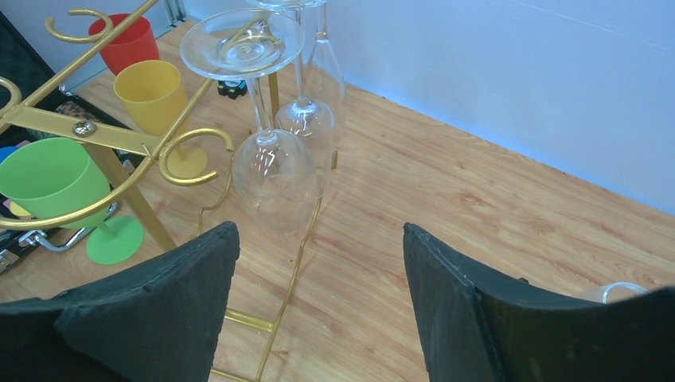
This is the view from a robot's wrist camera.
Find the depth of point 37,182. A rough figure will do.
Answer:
Approximately 37cm.
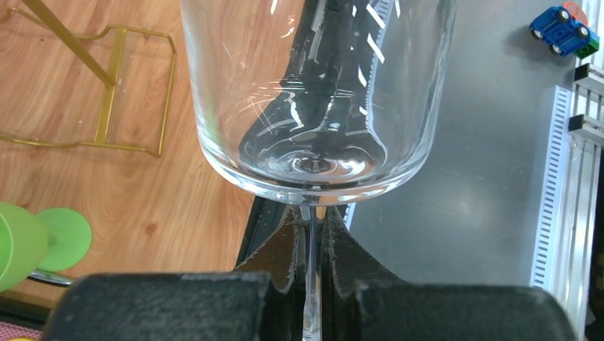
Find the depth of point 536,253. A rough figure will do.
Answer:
Approximately 56cm.
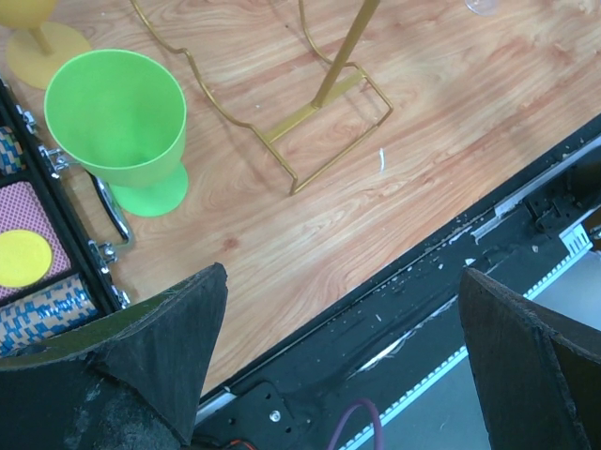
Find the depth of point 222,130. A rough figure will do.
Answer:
Approximately 46cm.
